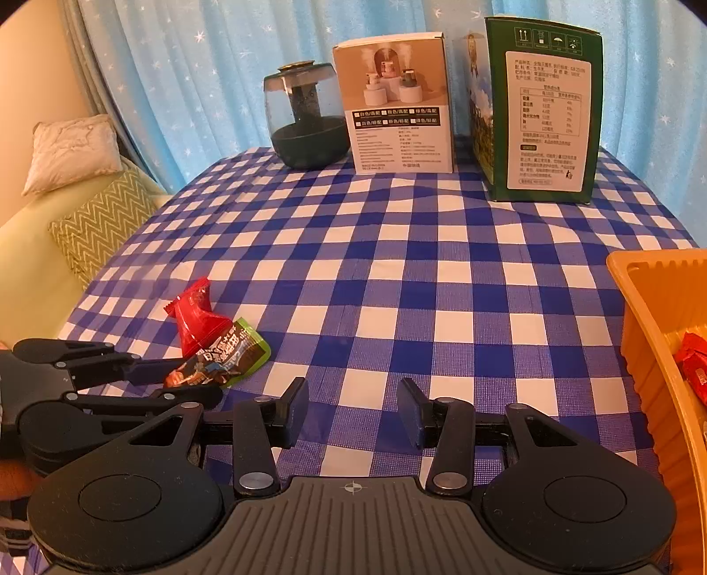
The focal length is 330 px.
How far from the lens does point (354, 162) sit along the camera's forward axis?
1.516 feet

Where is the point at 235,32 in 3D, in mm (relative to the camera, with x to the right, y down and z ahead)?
(-298, -702, 591)

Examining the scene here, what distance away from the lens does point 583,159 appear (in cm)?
26.4

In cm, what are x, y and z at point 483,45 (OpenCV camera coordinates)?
(12.3, -24.4, 22.0)

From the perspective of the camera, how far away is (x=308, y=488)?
0.055 meters

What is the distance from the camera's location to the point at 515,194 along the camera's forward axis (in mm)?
315

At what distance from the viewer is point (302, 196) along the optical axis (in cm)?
41.3

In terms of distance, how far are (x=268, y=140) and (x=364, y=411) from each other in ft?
2.860

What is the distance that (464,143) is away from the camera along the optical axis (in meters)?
0.447

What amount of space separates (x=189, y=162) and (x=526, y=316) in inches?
48.53

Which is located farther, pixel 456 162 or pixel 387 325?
pixel 456 162

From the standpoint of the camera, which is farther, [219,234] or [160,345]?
[219,234]

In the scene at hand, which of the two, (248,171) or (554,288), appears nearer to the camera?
(554,288)

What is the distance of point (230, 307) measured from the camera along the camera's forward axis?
284mm

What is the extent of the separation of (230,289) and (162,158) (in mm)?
1168

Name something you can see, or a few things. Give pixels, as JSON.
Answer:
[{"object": "red packet", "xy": [693, 369]}]

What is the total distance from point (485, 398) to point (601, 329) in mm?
112

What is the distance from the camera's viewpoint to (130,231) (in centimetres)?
95.1
